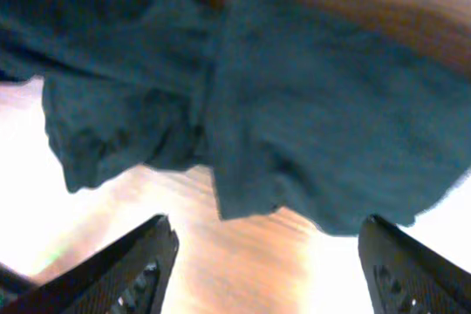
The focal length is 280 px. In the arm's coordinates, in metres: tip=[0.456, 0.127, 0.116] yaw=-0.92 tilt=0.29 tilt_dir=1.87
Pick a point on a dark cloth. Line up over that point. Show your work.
Dark cloth: at (337, 129)
Where the gripper would land: (304, 170)
Offset right in the picture ≈ 0.018 m
Offset up in the picture ≈ 0.028 m
Picture right, in the arm's axes = (cos(yaw), sin(yaw)) = (cos(-0.92), sin(-0.92)) = (0.606, -0.796)
Picture up, in the arm's axes = (-sin(yaw), cos(yaw)) = (0.796, 0.606)
Move = offset right × picture right + offset up × picture up = 0.018 × (0.606, -0.796) + 0.028 × (0.796, 0.606) = (0.033, 0.003) m
New position = tip + move = (0.456, 0.127) + (0.033, 0.003) = (0.489, 0.130) m
Length of the move = √(0.033² + 0.003²) = 0.033 m
Already lined up (within 0.02 m)? 0.033 ≥ 0.02, so no
